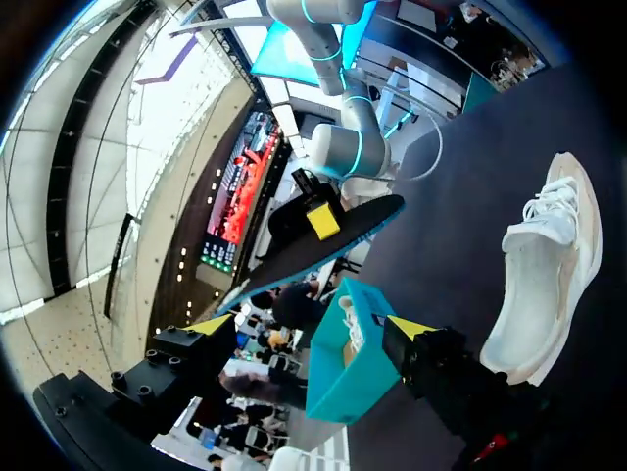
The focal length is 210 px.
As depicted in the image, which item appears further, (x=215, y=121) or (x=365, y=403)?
(x=215, y=121)

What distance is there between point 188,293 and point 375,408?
8052 mm

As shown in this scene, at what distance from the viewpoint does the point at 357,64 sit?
8.169ft

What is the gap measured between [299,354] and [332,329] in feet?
16.447

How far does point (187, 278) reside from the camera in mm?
6394

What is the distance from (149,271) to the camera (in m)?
4.662

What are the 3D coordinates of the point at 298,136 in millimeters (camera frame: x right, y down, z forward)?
(-410, -3303, 6045)

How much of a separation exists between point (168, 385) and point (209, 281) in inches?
316.07

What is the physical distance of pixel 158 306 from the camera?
17.062 feet

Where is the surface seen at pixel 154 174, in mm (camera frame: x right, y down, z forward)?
(-4172, -1760, 4146)

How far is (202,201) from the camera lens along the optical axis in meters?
5.913

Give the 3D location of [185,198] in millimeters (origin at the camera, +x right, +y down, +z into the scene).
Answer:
(-3541, -1175, 5005)

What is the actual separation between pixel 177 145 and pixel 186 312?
5995 millimetres

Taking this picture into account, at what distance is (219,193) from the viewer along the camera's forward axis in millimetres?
6359

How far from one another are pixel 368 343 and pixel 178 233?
258.18 inches

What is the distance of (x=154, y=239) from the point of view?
4.645 metres

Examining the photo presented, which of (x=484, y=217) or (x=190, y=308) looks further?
(x=190, y=308)

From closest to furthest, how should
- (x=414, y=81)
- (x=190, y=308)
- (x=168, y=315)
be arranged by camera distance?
(x=414, y=81) < (x=168, y=315) < (x=190, y=308)

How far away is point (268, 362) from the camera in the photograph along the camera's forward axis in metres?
4.678

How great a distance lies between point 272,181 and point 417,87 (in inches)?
241.46

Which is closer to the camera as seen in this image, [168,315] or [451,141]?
[451,141]

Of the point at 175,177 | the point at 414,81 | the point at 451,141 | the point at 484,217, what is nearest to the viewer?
the point at 484,217

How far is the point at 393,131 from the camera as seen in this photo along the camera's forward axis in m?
3.956
